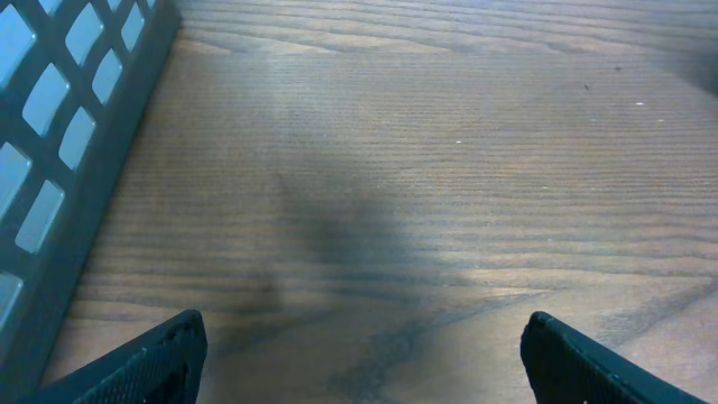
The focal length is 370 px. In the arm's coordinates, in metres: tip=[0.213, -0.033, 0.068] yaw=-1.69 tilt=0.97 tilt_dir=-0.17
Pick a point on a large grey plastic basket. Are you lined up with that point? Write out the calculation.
Large grey plastic basket: at (83, 46)
Where the gripper would land if lowered straight down: (344, 364)
Error right in the picture ≈ -0.113 m
Error up in the picture ≈ 0.108 m
Picture right, in the arm's axes = (cos(yaw), sin(yaw)) = (cos(-1.69), sin(-1.69)) = (-0.119, -0.993)
Picture up, in the arm's axes = (-sin(yaw), cos(yaw)) = (0.993, -0.119)
Move = error right · picture right + error up · picture up = -0.113 · (-0.119, -0.993) + 0.108 · (0.993, -0.119) = (0.121, 0.099) m
Goal = tip + move = (0.213, -0.033) + (0.121, 0.099) = (0.334, 0.066) m
Length of the move = √(0.121² + 0.099²) = 0.156 m
Lined up (within 0.02 m)? 0.156 ≥ 0.02, so no
